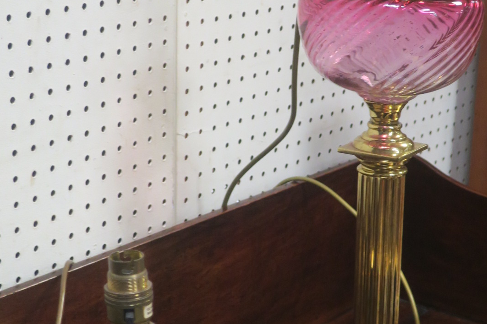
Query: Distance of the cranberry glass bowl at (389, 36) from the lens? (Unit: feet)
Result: 4.7
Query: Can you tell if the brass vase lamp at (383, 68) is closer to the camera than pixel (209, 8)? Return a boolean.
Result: true
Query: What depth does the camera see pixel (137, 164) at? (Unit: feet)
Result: 5.5
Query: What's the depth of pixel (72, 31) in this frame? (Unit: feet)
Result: 5.1
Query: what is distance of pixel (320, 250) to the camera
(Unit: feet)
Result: 6.3
